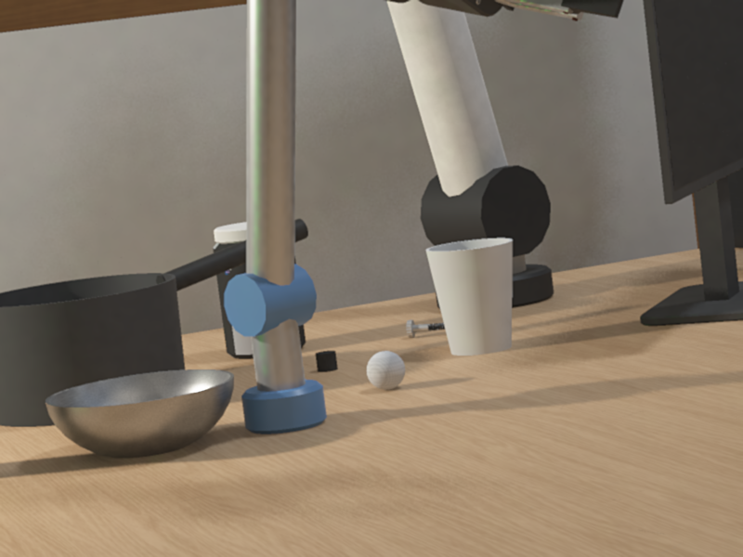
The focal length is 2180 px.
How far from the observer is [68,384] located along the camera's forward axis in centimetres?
203.0

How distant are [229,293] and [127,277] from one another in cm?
36.4

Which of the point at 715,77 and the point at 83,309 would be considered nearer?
the point at 83,309

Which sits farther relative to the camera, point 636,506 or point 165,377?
point 165,377

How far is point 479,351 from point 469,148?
373 millimetres

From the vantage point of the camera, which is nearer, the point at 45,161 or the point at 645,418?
the point at 645,418

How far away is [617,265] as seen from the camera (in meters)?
2.74

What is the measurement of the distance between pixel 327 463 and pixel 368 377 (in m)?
0.32

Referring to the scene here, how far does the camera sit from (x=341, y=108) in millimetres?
2724

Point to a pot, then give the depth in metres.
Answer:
[96, 331], 2.028 metres

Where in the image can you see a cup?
(475, 293)

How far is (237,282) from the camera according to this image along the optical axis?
1853mm

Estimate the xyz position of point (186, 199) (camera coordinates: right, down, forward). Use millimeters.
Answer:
(-227, -97, 2664)

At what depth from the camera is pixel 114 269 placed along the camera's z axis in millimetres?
2639

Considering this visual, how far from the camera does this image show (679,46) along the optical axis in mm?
2081

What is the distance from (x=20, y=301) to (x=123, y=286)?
104 millimetres

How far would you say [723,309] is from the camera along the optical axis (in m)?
2.18

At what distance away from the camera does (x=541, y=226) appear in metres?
2.49

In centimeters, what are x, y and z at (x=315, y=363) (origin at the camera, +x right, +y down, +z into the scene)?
(-5.7, 8.7, 222.6)
